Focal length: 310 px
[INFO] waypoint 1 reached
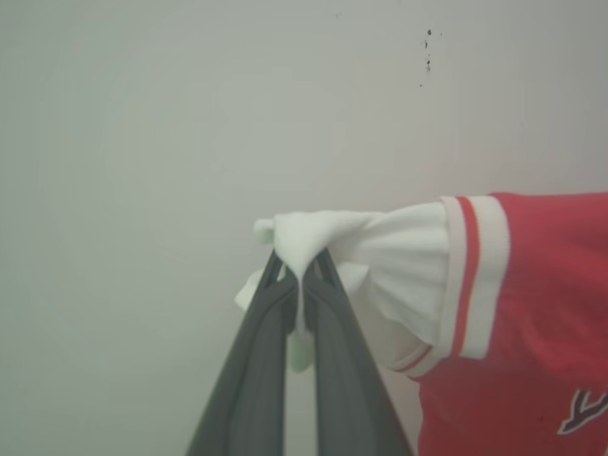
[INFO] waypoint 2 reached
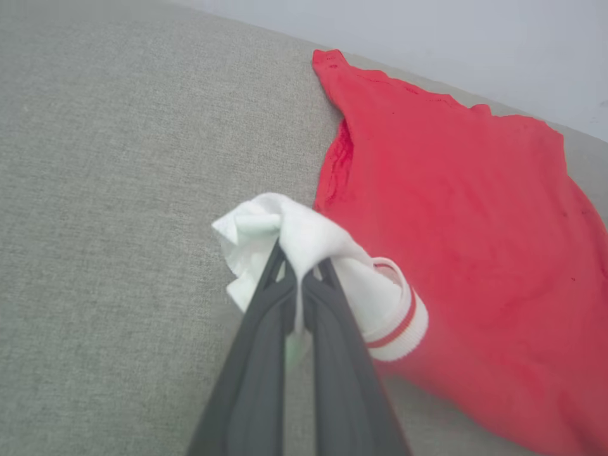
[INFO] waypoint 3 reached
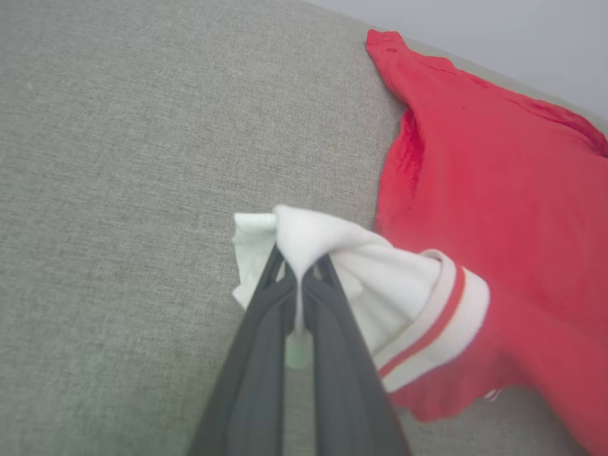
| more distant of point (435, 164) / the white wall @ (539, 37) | white wall @ (539, 37) |
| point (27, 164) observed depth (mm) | 154 |
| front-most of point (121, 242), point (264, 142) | point (121, 242) |
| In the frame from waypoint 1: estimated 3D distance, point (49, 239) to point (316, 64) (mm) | 352 |
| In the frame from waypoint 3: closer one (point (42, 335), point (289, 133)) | point (42, 335) |
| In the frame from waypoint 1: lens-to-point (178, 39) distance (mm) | 294 |
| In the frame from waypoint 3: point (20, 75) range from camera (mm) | 179 |
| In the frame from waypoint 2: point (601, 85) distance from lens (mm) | 617 |
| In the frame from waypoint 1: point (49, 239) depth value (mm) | 349 |
